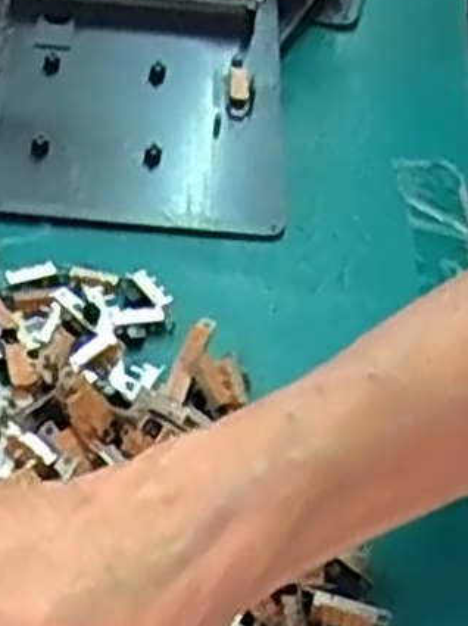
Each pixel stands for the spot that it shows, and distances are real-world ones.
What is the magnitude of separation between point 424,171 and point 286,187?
59 mm

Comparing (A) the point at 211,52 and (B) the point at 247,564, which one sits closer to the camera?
(B) the point at 247,564

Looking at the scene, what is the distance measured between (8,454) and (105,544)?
11.9 centimetres

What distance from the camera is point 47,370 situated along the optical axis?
0.337 metres

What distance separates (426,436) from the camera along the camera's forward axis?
0.839ft

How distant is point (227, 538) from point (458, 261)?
21.5cm

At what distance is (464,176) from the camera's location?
1.452 feet

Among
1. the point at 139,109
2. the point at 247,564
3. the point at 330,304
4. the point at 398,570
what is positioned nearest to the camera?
the point at 247,564

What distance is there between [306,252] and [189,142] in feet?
0.203

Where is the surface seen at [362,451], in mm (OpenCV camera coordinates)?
(26, 28, 240)

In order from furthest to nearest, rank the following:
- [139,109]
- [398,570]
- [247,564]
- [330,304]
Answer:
[139,109]
[330,304]
[398,570]
[247,564]

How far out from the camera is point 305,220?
0.413 m

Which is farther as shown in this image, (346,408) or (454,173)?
(454,173)

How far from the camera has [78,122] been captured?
42.2cm

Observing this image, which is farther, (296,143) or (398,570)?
(296,143)

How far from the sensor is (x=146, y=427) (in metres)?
0.323

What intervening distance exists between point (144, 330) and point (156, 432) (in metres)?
0.049

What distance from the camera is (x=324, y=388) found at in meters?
0.243

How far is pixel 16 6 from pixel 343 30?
0.484ft

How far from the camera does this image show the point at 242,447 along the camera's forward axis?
0.749 ft

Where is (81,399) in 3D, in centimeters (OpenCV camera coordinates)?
(-4.3, 2.4, 32.3)

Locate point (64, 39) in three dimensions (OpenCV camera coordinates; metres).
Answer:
(-0.067, -0.108, 0.445)

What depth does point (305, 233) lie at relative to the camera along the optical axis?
409mm
